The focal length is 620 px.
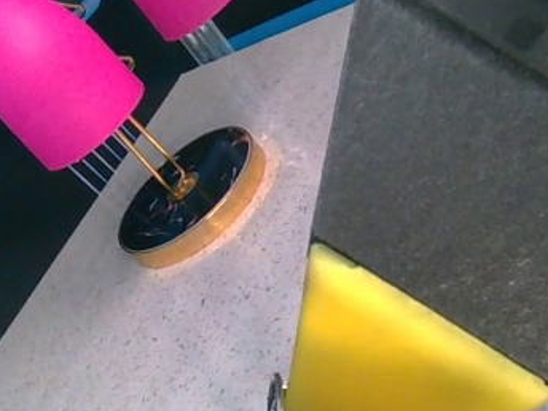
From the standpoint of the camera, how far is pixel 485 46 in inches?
2.85

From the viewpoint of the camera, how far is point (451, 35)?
7.2cm

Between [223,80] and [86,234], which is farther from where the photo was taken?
[223,80]

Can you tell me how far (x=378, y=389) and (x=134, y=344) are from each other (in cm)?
41.7

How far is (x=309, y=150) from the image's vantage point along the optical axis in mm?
519

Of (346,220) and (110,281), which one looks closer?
(346,220)

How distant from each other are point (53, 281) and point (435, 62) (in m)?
0.63

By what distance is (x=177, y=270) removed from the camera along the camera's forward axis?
510 mm

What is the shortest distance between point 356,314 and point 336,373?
12 millimetres

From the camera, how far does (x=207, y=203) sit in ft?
1.70

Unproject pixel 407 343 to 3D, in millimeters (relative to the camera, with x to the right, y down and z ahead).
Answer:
(16, 17, 76)

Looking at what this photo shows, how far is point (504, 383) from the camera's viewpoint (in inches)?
2.90

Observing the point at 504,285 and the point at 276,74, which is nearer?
the point at 504,285

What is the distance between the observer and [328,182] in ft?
0.25

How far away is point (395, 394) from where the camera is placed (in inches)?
3.20

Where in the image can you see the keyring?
[276,408]

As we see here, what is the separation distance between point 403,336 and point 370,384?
0.42 inches

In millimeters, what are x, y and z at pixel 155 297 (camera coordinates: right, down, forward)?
(-97, 75, 504)
